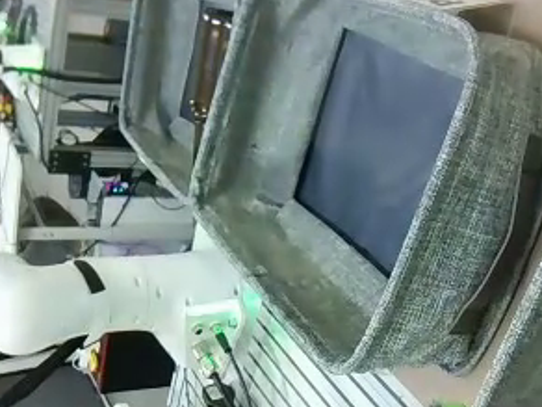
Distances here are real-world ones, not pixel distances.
[request] What's the spatial distance between point (x=264, y=110) and point (x=158, y=123)?
[reply] I'd say 29.3 centimetres.
[request] Which is nearer in depth, point (x=264, y=110) or point (x=138, y=168)?
[reply] The closer one is point (x=264, y=110).
[request] Which of the two, point (x=179, y=277) or point (x=104, y=121), is further from the camera?
[reply] Point (x=104, y=121) is further away.
